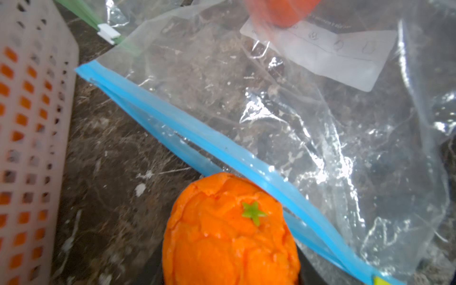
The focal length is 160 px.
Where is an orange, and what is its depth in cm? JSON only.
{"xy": [219, 249], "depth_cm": 5.8}
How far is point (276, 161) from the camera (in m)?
0.138
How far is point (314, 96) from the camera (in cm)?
15.4
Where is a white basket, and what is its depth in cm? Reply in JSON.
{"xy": [38, 45], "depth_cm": 10.7}
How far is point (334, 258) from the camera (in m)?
0.116
